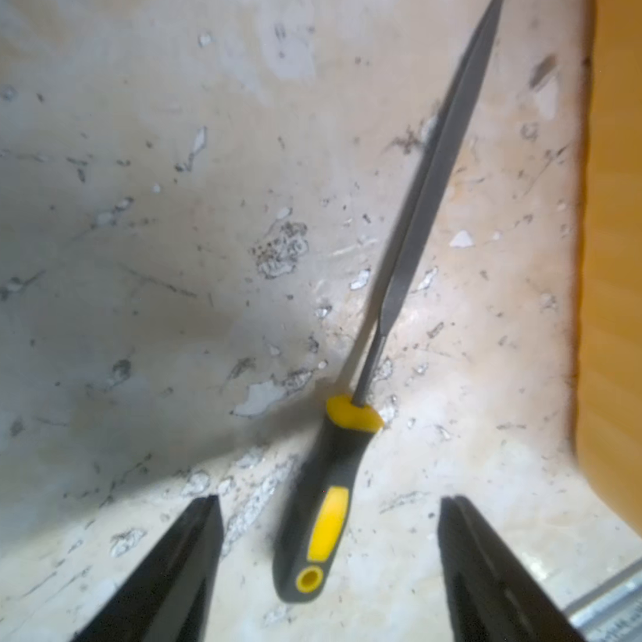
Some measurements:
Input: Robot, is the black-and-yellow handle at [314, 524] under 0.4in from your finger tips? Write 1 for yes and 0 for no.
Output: 0
